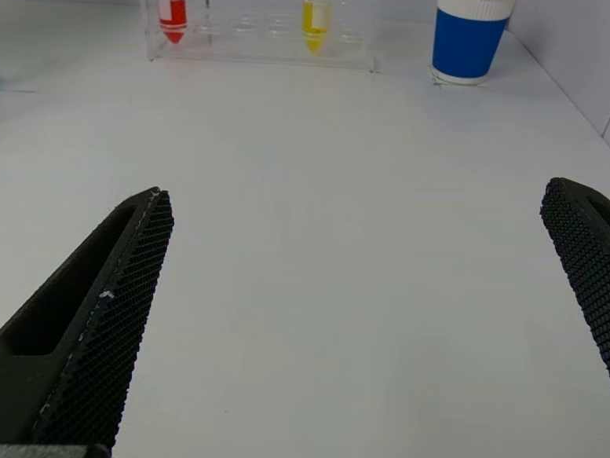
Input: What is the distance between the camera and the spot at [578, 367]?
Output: 0.254 m
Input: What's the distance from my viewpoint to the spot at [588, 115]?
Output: 0.468 m
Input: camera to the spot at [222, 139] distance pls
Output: 0.411 m
